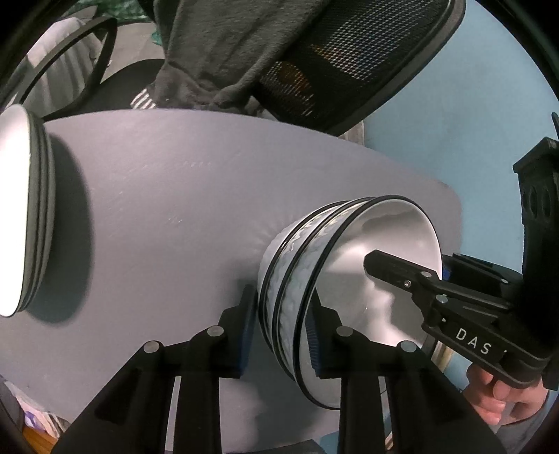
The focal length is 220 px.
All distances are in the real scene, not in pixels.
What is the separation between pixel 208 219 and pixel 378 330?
0.164m

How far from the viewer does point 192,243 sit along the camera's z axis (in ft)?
0.492

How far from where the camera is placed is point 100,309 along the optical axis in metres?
0.127

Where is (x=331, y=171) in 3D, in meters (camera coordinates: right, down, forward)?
(0.047, -0.058, 0.182)

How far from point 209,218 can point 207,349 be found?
104mm

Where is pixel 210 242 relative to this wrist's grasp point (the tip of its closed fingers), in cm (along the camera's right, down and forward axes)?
(-5.0, -3.1, 2.4)

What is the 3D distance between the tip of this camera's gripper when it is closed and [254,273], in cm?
4.0

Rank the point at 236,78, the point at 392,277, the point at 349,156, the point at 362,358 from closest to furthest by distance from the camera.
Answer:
1. the point at 362,358
2. the point at 392,277
3. the point at 349,156
4. the point at 236,78

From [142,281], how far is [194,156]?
10.3cm

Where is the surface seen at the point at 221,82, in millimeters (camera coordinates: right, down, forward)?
(-90, -246, 270)

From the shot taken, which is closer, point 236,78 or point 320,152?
point 320,152

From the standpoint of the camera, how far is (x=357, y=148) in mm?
188

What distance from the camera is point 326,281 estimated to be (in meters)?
0.157

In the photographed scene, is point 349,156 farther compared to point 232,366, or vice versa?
point 349,156

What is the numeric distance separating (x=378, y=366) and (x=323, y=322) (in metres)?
0.031

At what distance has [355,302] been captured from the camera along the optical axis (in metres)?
0.162

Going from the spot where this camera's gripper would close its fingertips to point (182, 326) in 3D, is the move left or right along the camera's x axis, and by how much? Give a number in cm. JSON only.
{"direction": "left", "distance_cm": 7.6}

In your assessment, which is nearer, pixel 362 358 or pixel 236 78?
pixel 362 358

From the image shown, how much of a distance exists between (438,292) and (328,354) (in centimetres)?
7.6

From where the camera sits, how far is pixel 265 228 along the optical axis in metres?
0.167

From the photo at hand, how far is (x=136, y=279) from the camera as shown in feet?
0.453

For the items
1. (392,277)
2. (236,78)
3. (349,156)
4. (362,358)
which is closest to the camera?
(362,358)

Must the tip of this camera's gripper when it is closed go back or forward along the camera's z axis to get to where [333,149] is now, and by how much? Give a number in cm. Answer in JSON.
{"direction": "forward", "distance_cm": 4.9}

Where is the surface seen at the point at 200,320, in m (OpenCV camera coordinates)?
(-0.062, 0.066, 0.154)

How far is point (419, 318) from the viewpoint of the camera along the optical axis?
14.2 centimetres

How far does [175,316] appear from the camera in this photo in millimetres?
148

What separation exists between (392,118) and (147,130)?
0.734m
